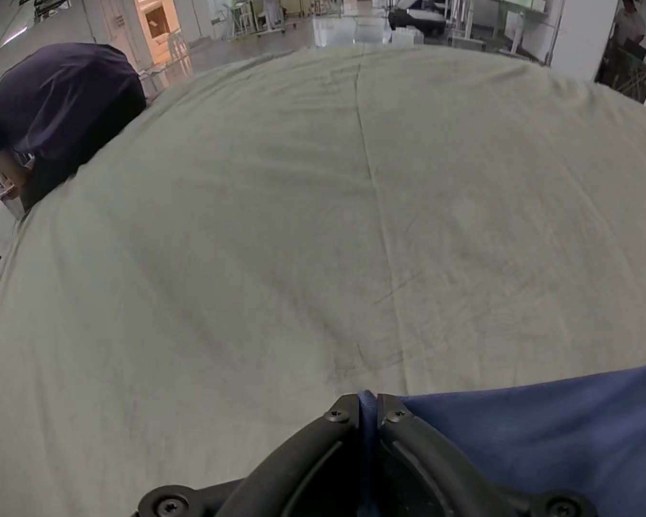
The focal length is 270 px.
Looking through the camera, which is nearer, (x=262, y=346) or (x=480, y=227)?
(x=262, y=346)

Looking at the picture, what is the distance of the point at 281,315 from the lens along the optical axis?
0.16 meters

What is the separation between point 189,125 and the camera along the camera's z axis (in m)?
0.37

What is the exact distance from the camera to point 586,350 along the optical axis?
10.7 cm

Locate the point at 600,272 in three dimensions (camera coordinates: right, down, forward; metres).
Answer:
(0.206, 0.006, 0.132)

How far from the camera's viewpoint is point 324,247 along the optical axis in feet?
0.60

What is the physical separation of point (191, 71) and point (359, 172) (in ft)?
14.65

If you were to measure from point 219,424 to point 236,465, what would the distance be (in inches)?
0.95

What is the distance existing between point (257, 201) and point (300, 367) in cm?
13.9

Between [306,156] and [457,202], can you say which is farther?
[306,156]

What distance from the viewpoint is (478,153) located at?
223mm

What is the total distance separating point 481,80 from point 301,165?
0.37 m

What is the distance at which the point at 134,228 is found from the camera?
0.24 m

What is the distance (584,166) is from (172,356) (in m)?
0.43

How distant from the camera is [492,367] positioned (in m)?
0.12

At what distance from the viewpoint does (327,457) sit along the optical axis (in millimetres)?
67

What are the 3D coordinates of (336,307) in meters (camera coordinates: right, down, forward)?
(0.007, 0.028, 0.155)

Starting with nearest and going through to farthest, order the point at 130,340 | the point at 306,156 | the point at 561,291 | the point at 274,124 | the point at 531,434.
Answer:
1. the point at 531,434
2. the point at 561,291
3. the point at 130,340
4. the point at 306,156
5. the point at 274,124

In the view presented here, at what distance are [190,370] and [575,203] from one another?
33.2 centimetres

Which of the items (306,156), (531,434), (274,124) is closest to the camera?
(531,434)

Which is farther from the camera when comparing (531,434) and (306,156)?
(306,156)

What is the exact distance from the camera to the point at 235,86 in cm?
44.4

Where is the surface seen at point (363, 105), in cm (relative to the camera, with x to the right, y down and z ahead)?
(4.3, -18.9, 30.3)
